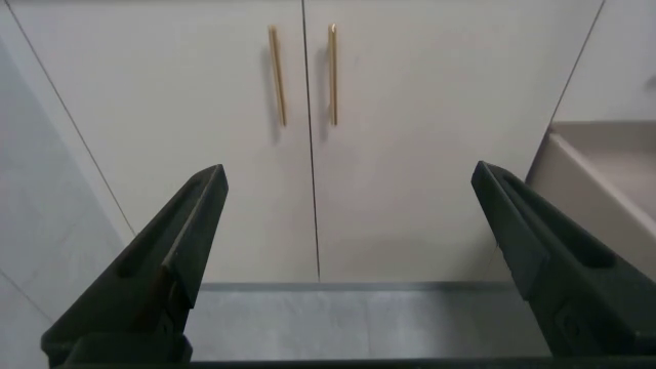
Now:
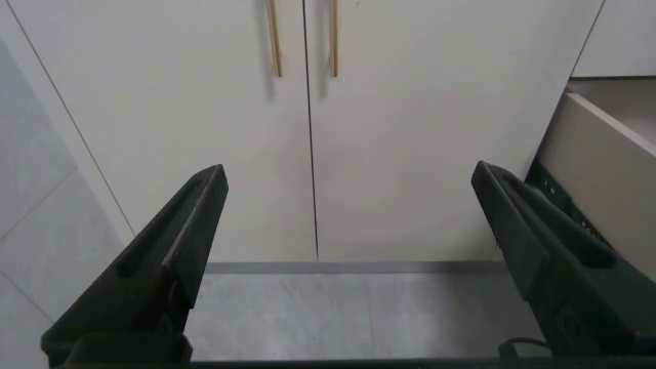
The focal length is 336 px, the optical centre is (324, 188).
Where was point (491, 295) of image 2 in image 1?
[484, 312]
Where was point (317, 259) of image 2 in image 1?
[318, 280]
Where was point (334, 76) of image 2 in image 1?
[334, 124]
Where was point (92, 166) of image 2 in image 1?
[108, 198]
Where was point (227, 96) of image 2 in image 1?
[234, 138]
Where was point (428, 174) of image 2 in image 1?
[423, 205]
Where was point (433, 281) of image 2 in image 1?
[429, 298]
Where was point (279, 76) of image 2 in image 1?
[284, 125]
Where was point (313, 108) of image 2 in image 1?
[314, 148]
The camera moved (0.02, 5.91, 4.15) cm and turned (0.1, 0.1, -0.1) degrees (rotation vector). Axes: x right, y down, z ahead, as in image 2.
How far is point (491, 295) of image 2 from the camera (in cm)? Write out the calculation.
Same point in image 1: (484, 312)
Lens distortion: small
With the camera's turn undone = (484, 312) rotated by (-0.1, -0.1, 0.1) degrees = (483, 313)
Parallax in y = 313 - 295 = 18 px
Pixels from centre = 313 - 188 = 125 px
Depth = (focal length * move down - pixels from centre * move ahead) / parallax = (336 * 5.91 - 125 * 4.15) / 18 = (1985.76 - 518.75) / 18 = 1467.01 / 18 = 81.5 cm
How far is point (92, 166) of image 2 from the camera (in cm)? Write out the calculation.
Same point in image 1: (108, 198)
Lens distortion: small
With the camera's turn undone = (108, 198) rotated by (-0.1, -0.1, 0.1) degrees = (107, 198)
Parallax in y = 198 - 166 = 32 px
Pixels from centre = 198 - 188 = 10 px
Depth = (focal length * move down - pixels from centre * move ahead) / parallax = (336 * 5.91 - 10 * 4.15) / 32 = (1985.76 - 41.5) / 32 = 1944.26 / 32 = 60.8 cm
